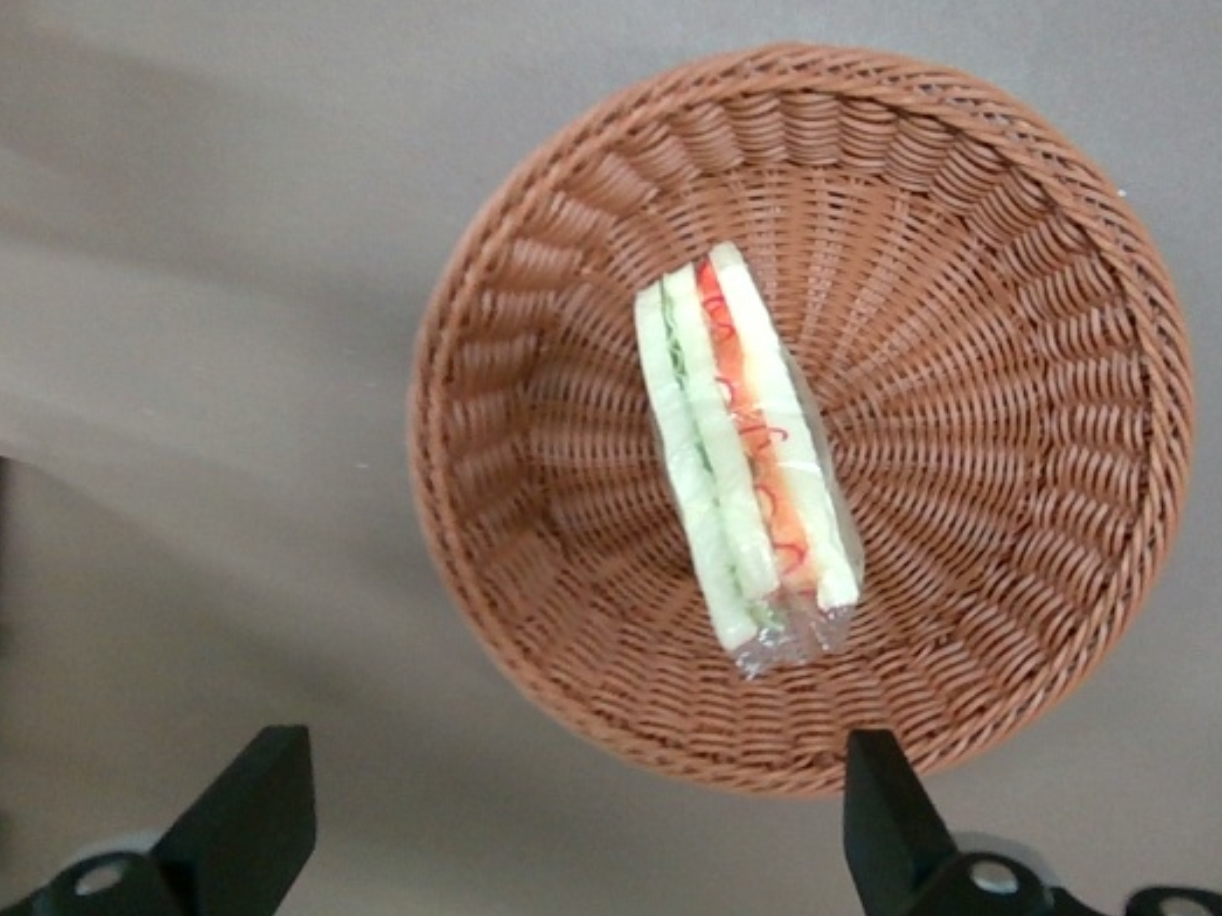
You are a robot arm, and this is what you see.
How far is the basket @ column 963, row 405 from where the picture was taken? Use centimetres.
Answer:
Along the camera's viewing axis, the basket @ column 963, row 405 is 36.8 cm out.
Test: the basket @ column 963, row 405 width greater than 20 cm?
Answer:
Yes.
